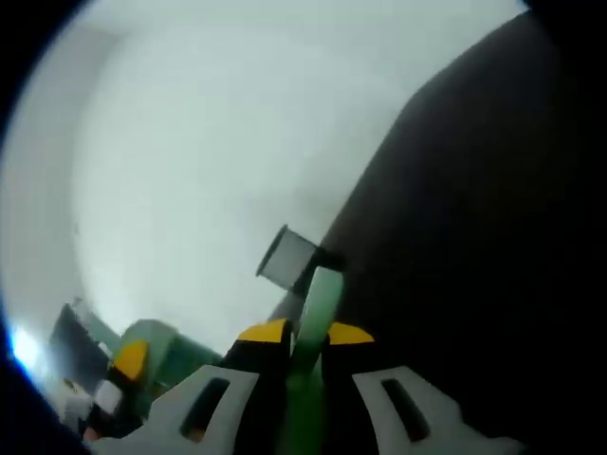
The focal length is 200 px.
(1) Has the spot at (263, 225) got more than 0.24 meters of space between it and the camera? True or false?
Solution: true
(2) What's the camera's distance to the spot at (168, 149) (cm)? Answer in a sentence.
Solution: Along the camera's viewing axis, the spot at (168, 149) is 51.5 centimeters out.
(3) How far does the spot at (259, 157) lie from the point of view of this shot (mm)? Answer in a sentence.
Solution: In camera coordinates, the spot at (259, 157) has a depth of 505 millimeters.
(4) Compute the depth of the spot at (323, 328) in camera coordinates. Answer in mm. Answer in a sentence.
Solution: The spot at (323, 328) lies at roughly 82 millimeters from the camera.
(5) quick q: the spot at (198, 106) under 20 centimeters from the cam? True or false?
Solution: false
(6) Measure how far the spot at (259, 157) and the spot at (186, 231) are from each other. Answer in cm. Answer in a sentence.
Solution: The estimated distance from the spot at (186, 231) to the spot at (259, 157) is 35.3 centimeters.
